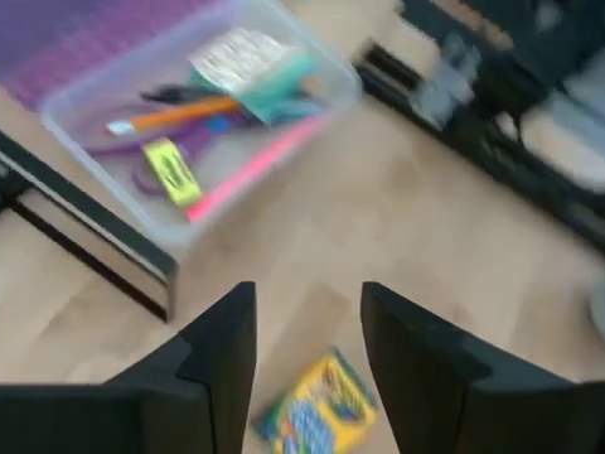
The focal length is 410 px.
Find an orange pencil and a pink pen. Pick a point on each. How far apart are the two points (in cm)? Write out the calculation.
Orange pencil: pixel (218, 105), depth ≈ 31.2 cm
Pink pen: pixel (259, 165), depth ≈ 30.9 cm
Difference across the image ≈ 5.6 cm
Depth difference = 31.2 - 30.9 = 0.3 cm
Straight-line distance = sqrt(difference across the image^2 + depth difference^2) = sqrt(5.6^2 + 0.3^2) = 5.6 cm
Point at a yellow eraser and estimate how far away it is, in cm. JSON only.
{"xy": [163, 155], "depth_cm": 28.3}
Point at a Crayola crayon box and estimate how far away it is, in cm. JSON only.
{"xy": [316, 421], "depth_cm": 37.0}
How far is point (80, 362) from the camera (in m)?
0.369
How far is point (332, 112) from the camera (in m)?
0.327
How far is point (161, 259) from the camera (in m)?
0.243
